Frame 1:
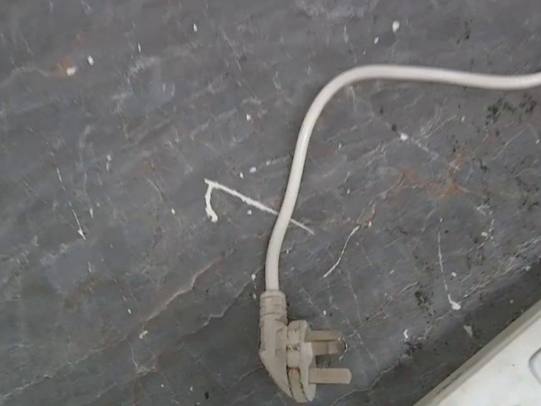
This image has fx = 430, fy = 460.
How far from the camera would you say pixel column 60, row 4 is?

32.3 centimeters

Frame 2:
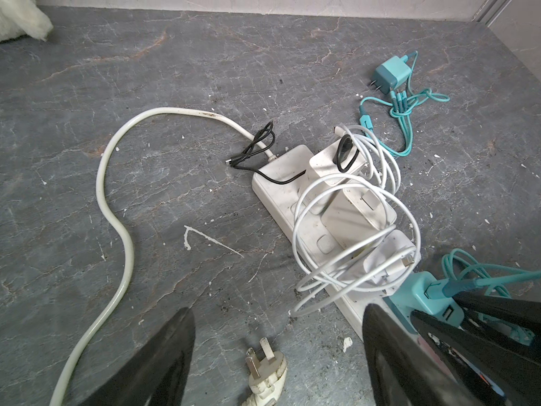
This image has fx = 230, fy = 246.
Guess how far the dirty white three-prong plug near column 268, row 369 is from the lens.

19.0 centimeters

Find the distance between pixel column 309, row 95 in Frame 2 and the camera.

34.7 centimeters

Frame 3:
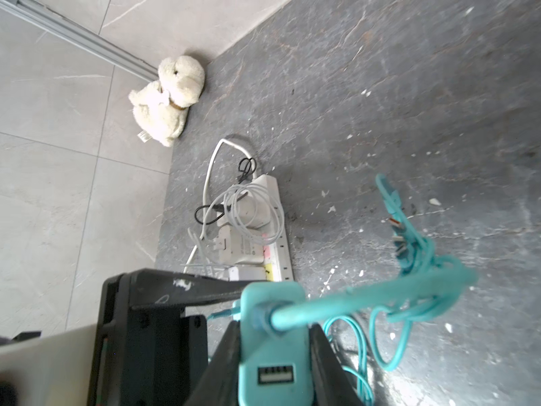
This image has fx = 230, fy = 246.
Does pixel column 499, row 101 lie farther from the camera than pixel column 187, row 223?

No

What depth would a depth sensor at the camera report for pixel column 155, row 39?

61.3 centimeters

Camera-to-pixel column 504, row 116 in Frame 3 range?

18.6 centimeters

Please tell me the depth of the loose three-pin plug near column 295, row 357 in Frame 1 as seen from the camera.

17.7 centimeters

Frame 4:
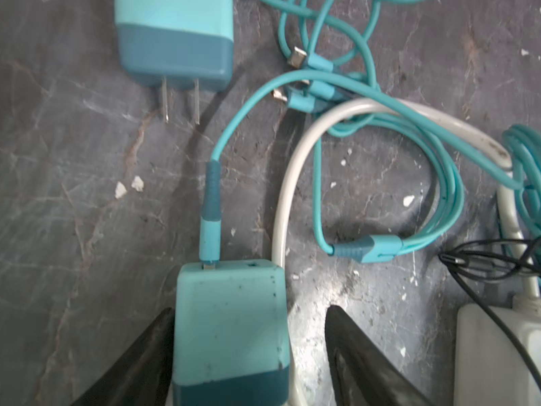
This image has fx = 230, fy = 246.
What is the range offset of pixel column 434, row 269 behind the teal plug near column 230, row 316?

6.8 centimeters

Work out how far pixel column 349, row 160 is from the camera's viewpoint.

12.9 centimeters

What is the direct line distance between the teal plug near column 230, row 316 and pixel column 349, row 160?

9.7 centimeters

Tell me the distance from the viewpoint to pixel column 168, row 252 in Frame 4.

9.7 centimeters

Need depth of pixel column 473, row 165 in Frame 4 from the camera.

16.0 centimeters

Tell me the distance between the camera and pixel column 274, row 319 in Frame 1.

20.0 centimeters

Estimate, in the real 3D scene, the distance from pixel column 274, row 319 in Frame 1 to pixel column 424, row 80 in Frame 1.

16.2 centimeters

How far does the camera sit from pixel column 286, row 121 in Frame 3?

37.7 centimeters

